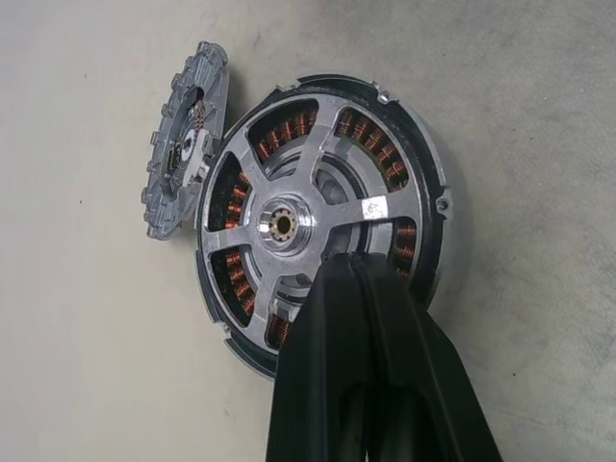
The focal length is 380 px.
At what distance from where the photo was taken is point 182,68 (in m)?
0.191

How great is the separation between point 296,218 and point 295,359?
0.161 feet

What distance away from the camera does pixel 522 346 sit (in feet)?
0.313

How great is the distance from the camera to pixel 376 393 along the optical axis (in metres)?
0.060

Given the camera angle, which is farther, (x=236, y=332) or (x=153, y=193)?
(x=153, y=193)

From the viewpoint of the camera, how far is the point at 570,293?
0.295 ft

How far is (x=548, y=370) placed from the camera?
0.091m

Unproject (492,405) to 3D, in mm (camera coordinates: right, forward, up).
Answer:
(48, 98, -45)

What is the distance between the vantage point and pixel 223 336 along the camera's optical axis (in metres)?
0.159

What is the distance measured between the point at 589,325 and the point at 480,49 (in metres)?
0.078

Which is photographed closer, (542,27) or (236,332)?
(542,27)

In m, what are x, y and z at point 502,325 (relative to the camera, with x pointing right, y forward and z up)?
(0.051, 0.098, -0.024)

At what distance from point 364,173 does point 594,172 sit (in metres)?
0.055

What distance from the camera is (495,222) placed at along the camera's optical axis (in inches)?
4.00

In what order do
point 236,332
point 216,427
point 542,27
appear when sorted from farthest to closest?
1. point 216,427
2. point 236,332
3. point 542,27

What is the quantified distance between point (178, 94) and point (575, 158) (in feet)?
0.540

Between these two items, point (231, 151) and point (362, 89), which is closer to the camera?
point (362, 89)

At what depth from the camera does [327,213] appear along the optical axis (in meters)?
0.104

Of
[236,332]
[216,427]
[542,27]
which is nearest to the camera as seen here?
[542,27]

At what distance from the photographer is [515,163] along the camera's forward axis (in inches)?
3.89

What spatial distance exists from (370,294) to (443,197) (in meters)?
0.033

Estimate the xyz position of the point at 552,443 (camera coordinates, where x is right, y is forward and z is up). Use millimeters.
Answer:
(58, 89, -50)
